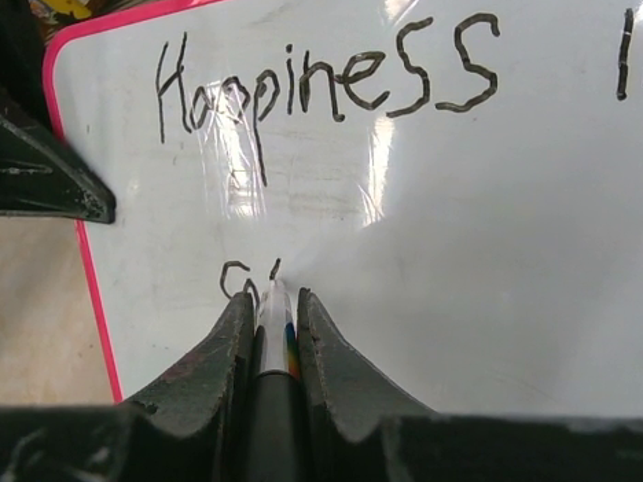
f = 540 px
(1) What distance is the spot at (x=150, y=165) from the camera at? Round it.
Solution: approx. 0.24 m
(2) Need to know the nearer one: the spot at (x=429, y=387) or the spot at (x=47, y=102).
Solution: the spot at (x=429, y=387)
(3) Which is the more distant of the spot at (x=22, y=14) and the spot at (x=443, y=144)?
Solution: the spot at (x=22, y=14)
